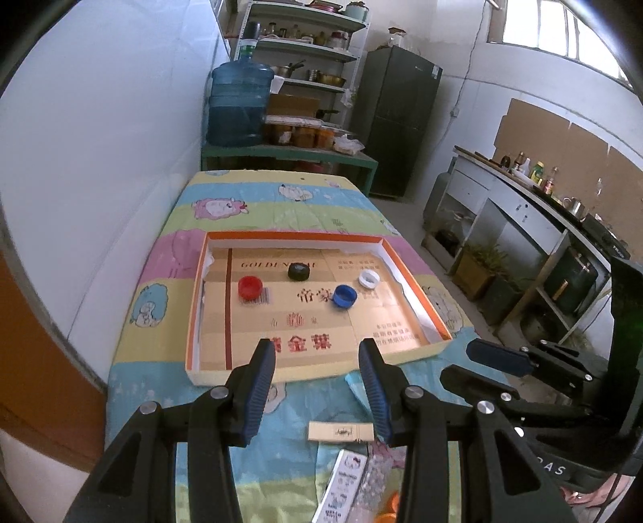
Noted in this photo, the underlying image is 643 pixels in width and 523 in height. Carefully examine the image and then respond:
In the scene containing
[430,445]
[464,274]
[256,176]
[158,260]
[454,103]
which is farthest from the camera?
[454,103]

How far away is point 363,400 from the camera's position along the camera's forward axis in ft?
0.719

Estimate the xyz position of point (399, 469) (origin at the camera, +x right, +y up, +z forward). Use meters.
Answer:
(0.077, -0.179, 0.173)

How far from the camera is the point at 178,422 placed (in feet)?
0.208

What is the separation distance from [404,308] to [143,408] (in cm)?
33.5

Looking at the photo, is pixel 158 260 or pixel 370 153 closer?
pixel 158 260

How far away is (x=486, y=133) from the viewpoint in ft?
4.484

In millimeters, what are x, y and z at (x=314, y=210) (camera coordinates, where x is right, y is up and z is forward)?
(-7, 154, 532)

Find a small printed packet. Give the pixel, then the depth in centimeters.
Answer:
(341, 487), 14.9 centimeters

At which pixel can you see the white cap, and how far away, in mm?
[369, 279], 362 mm

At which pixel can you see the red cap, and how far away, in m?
(249, 287), 0.291 m

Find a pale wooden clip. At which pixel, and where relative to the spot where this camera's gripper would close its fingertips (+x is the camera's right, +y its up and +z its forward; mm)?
(341, 431), offset (20, -97, 54)

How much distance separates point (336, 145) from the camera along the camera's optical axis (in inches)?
41.11

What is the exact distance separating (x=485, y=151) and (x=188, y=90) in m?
2.016

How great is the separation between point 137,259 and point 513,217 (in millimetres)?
1425

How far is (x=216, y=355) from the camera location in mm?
230

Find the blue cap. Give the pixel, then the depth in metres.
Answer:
(344, 297), 0.320 metres

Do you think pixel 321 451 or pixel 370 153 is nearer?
pixel 321 451

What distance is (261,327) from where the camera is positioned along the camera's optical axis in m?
0.268

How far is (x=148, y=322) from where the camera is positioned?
237 millimetres

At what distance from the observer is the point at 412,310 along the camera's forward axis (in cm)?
34.1

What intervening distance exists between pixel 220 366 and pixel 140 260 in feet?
0.721

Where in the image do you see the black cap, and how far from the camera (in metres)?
(299, 272), 0.331 metres
